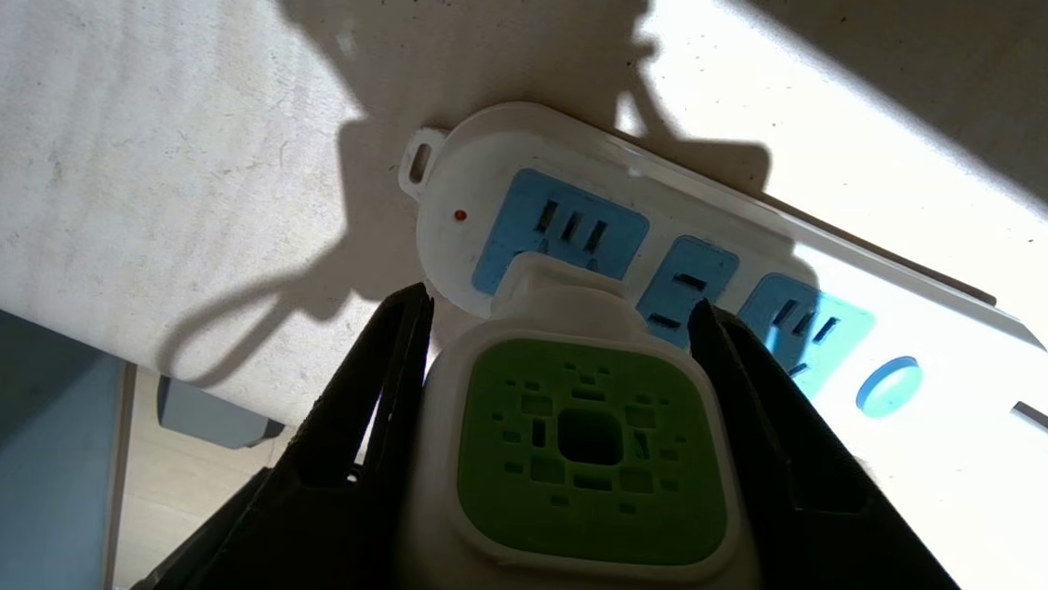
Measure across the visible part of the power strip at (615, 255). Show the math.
True size ≈ 18.4 cm
Opposite edges: (400, 164), (988, 413)
Size in pixels = √((988 − 400)² + (413 − 164)²) = 639 px
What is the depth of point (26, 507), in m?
1.017
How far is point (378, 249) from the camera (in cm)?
19.1
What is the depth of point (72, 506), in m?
1.191
